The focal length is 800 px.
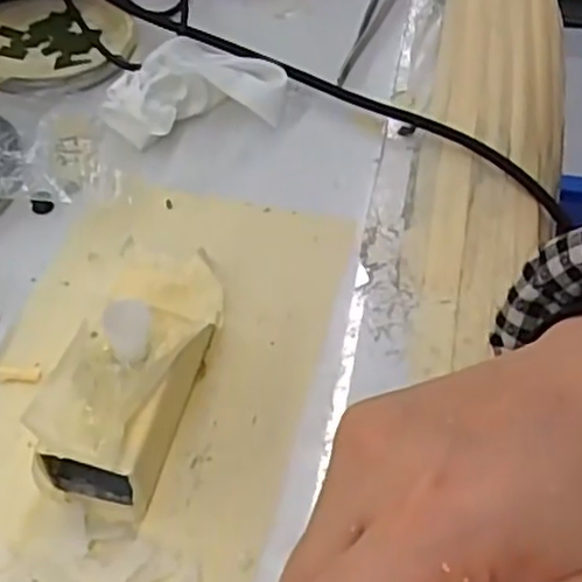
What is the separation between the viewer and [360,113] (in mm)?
377

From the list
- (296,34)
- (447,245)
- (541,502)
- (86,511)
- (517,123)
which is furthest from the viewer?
(296,34)

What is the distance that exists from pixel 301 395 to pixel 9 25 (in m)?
0.261

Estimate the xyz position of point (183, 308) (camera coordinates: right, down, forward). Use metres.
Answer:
(-0.035, 0.006, 0.266)

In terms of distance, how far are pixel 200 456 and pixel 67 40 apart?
0.240m

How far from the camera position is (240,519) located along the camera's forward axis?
10.16 inches

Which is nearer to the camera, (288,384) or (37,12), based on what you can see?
(288,384)

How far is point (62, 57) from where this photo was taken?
1.296ft

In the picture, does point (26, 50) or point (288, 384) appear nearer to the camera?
point (288, 384)

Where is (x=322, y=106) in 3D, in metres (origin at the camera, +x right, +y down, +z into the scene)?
(0.015, -0.088, 0.379)

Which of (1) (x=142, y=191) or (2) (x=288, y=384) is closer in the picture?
(2) (x=288, y=384)

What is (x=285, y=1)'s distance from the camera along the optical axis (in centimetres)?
43.0

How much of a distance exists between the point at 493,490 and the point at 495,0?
35.1cm

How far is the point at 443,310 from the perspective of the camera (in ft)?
1.021

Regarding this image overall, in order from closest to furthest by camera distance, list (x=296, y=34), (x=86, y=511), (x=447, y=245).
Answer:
(x=86, y=511) → (x=447, y=245) → (x=296, y=34)

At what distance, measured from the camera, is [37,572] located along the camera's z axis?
0.804ft

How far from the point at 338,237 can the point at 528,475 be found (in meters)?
0.179

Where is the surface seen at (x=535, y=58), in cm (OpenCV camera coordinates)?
(13.0, -12.3, 41.3)

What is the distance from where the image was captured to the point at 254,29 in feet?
1.426

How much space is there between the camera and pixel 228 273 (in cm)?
31.9

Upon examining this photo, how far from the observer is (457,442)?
0.574 ft

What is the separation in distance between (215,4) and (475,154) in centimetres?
18.3

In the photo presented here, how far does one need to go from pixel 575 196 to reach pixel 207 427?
0.330 meters
